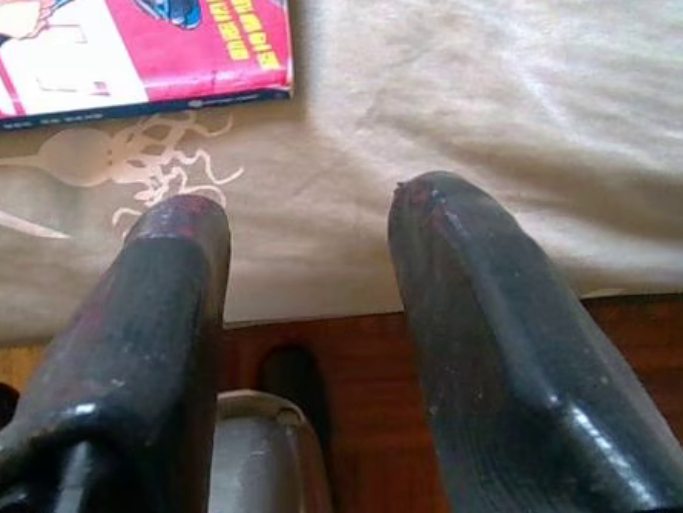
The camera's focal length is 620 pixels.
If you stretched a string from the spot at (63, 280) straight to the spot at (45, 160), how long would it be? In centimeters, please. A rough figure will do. 5 cm
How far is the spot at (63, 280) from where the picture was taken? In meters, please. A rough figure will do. 0.25 m
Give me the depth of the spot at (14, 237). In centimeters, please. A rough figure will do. 24 cm
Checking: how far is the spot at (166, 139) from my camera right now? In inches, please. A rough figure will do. 9 in
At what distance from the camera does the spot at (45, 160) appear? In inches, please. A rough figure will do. 9 in
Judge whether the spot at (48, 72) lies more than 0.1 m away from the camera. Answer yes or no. yes
